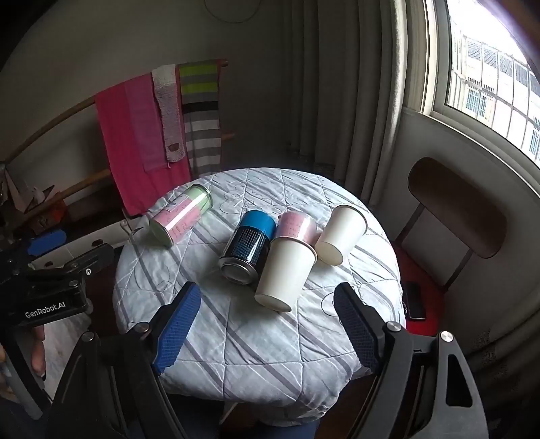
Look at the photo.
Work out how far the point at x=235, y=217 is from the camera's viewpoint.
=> Around 0.428 m.
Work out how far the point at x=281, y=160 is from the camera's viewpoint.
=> Around 1.564 m.
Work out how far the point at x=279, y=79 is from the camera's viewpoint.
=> Around 1.208 m.
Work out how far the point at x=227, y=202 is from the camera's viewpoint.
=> Around 0.469 m.
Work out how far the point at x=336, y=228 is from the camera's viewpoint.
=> Around 0.314 m.
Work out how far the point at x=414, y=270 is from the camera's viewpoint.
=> Around 0.662 m.
